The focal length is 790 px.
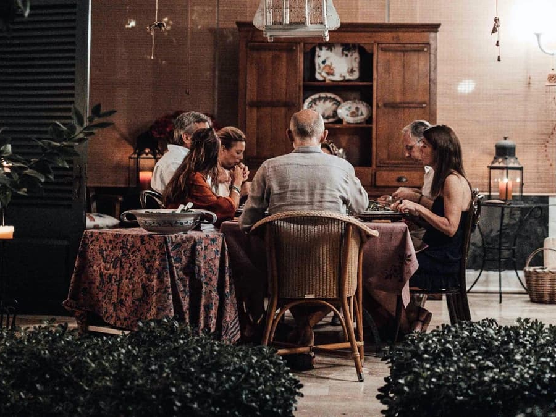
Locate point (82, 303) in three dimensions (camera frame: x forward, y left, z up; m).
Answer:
(4.31, 1.05, -0.51)

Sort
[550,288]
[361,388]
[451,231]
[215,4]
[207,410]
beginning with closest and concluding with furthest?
[207,410] < [361,388] < [451,231] < [550,288] < [215,4]

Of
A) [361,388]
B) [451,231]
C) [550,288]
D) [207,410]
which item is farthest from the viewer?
[550,288]

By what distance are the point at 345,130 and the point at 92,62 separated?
268cm

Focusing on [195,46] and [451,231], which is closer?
[451,231]

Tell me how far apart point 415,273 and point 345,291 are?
3.19ft

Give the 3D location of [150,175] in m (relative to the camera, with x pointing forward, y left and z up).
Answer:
(7.91, 1.27, 0.33)

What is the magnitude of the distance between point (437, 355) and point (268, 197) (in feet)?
6.01

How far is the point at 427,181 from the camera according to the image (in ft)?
17.5

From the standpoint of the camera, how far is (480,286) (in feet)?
25.1

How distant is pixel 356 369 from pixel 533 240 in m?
4.33

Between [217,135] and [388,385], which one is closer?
[388,385]

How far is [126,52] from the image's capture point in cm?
815

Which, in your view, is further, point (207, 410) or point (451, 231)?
point (451, 231)

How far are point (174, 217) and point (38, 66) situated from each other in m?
2.58

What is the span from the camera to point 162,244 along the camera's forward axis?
12.7 ft

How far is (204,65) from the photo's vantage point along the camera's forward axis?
317 inches

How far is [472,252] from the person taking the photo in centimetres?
778

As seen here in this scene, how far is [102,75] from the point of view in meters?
8.18

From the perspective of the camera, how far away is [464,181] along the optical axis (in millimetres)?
4753

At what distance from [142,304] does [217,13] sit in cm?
480

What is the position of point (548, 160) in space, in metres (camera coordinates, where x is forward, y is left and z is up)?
(7.79, -2.69, 0.47)

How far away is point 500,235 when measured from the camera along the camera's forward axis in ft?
23.7
